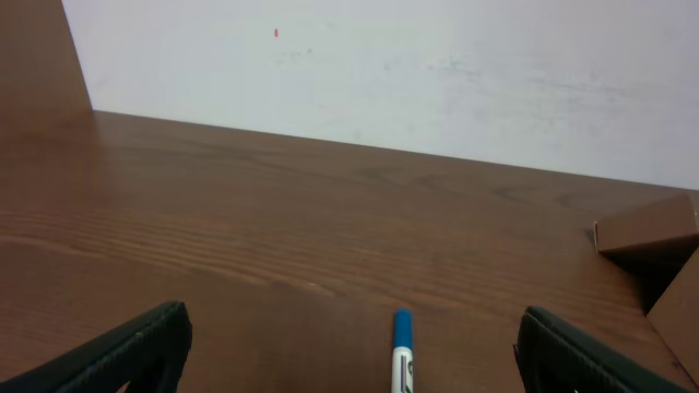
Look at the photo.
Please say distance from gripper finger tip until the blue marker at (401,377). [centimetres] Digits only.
17.7
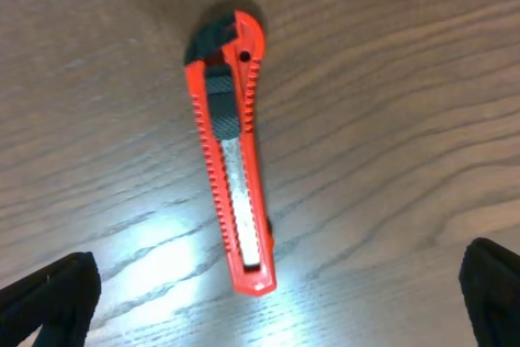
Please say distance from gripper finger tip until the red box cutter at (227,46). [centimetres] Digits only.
10.5
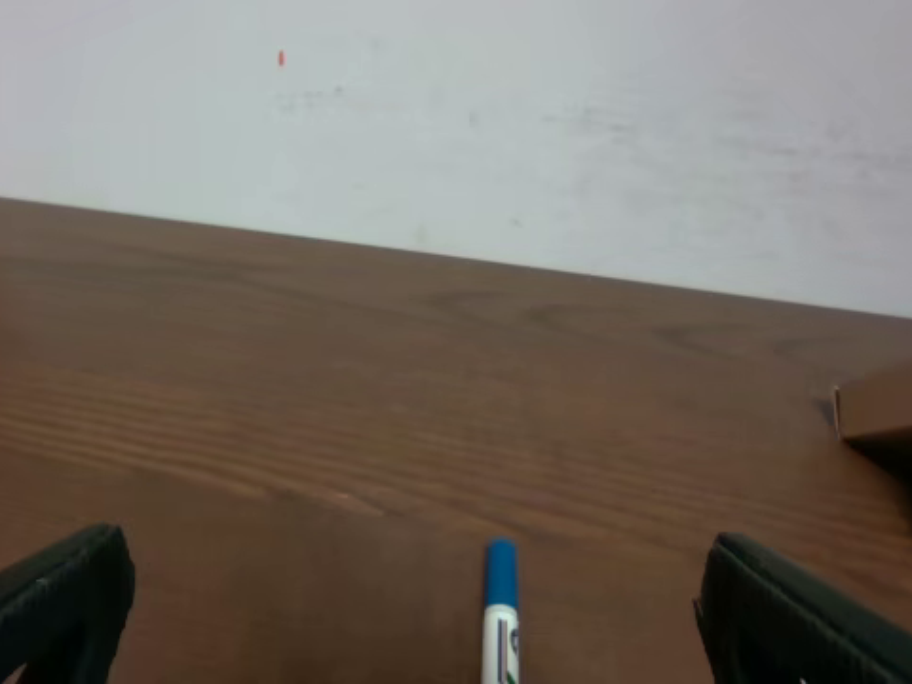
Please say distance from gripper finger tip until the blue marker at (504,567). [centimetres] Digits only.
20.4
